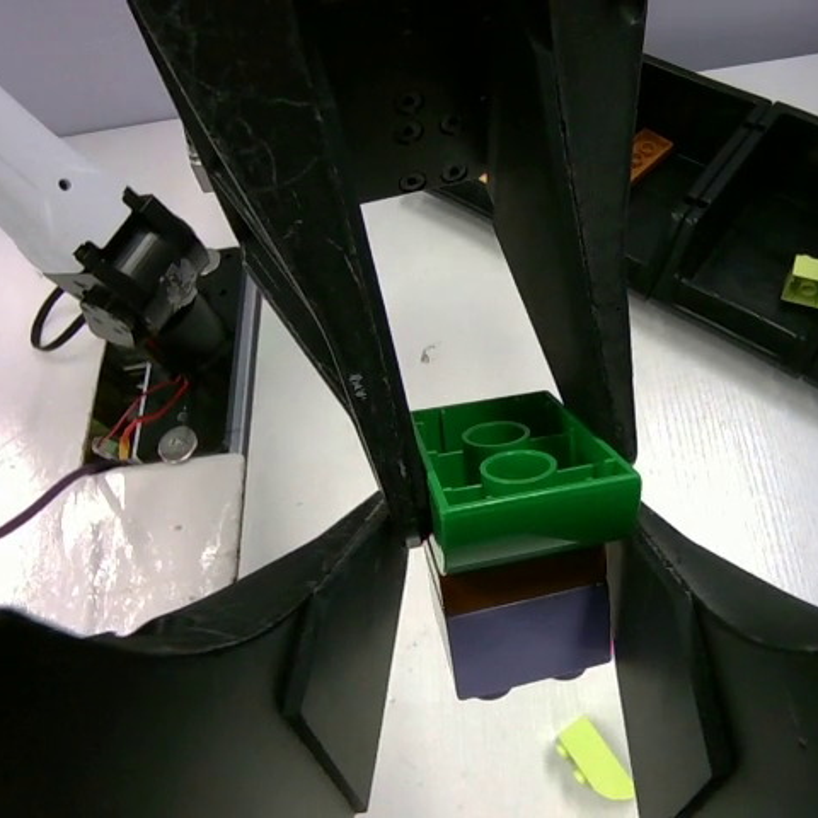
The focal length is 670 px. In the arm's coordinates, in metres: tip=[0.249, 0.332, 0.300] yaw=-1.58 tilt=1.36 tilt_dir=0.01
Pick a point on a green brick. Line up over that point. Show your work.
Green brick: pixel (525, 486)
Where the gripper would land: (502, 500)
Error right in the image ~ 0.008 m
Error up in the image ~ -0.015 m, after correcting for the viewing angle (in raw pixels, the point is above the landing spot)
Image right, in the arm's axes = (cos(yaw), sin(yaw)) = (cos(-1.58), sin(-1.58)) = (-0.009, -1.000)
Image up, in the arm's axes = (-sin(yaw), cos(yaw)) = (1.000, -0.009)
Move = error right * image right + error up * image up = 0.008 * (-0.009, -1.000) + (-0.015) * (1.000, -0.009) = (-0.015, -0.008) m
New position = tip + move = (0.249, 0.332) + (-0.015, -0.008) = (0.234, 0.324) m
Distance to move = sqrt((-0.015)**2 + (-0.008)**2) = 0.017 m
Lined up before the move (within 0.02 m)? 0.017 < 0.02, so yes
